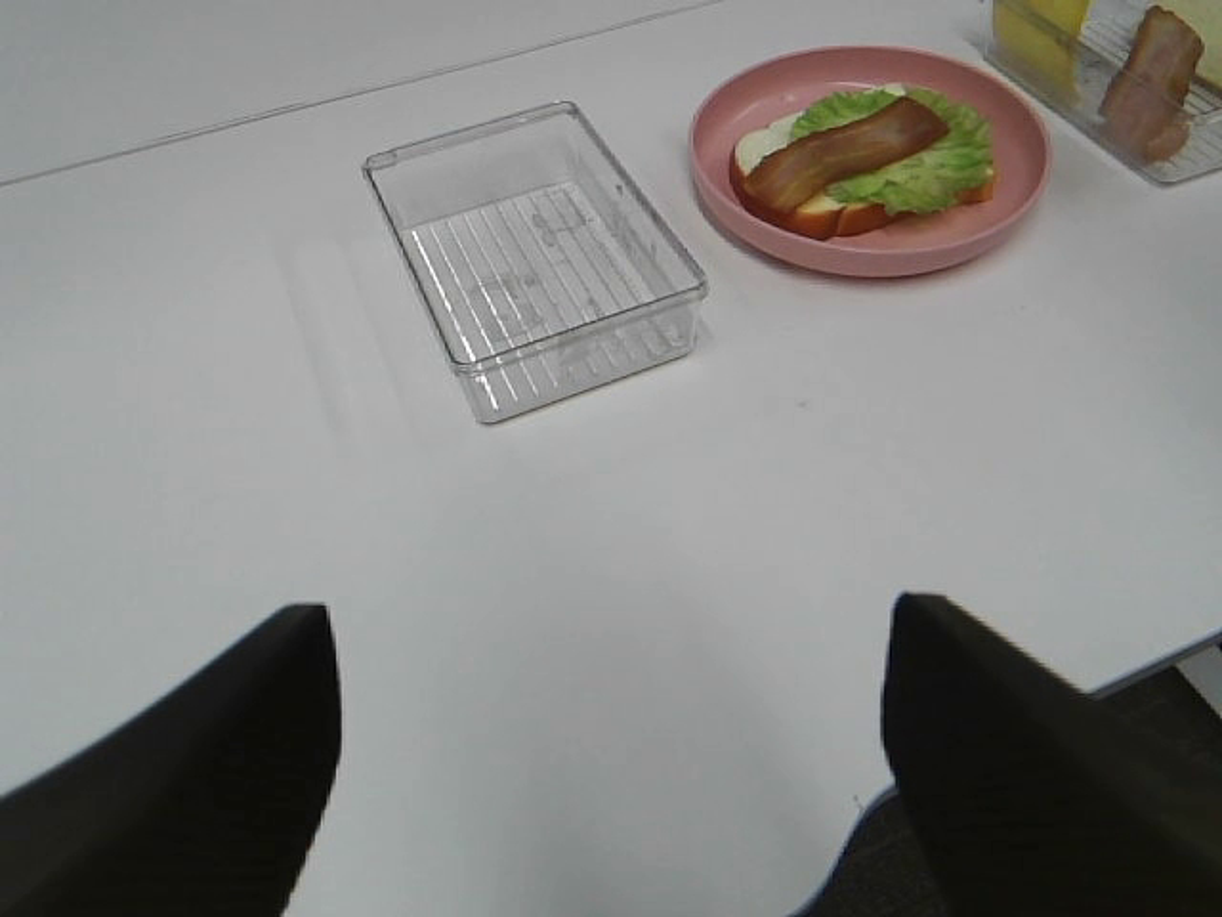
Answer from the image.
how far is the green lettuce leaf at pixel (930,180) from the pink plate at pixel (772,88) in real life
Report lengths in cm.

14.2 centimetres

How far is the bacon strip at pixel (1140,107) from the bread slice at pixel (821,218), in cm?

20.2 centimetres

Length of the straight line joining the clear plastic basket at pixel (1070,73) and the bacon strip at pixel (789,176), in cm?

21.2 centimetres

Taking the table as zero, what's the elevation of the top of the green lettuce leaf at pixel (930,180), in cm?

3.2 centimetres

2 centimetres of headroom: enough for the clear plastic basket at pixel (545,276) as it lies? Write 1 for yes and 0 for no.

0

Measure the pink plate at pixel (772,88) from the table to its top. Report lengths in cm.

3.1 centimetres

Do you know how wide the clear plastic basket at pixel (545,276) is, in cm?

13.7 centimetres

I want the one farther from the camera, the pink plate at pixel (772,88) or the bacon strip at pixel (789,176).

the pink plate

